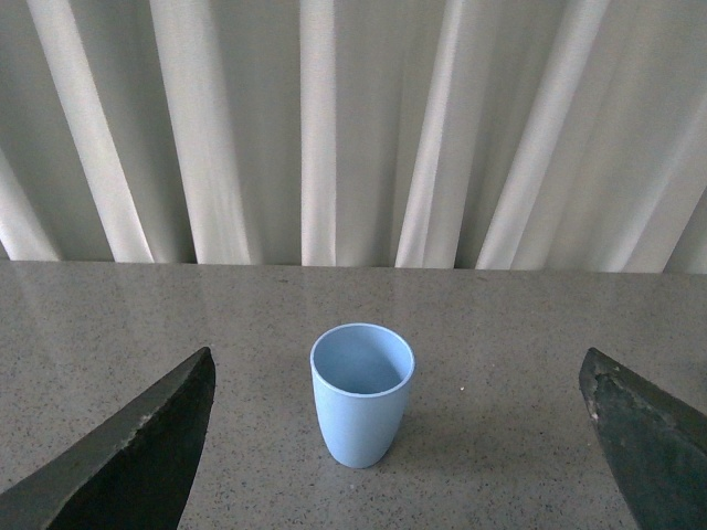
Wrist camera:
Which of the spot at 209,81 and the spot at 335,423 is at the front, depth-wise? the spot at 335,423
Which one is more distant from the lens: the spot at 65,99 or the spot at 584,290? the spot at 584,290
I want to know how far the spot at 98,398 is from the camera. about 43 cm
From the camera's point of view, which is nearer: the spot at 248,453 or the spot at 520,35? the spot at 248,453
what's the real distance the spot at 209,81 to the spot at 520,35 about 36 cm
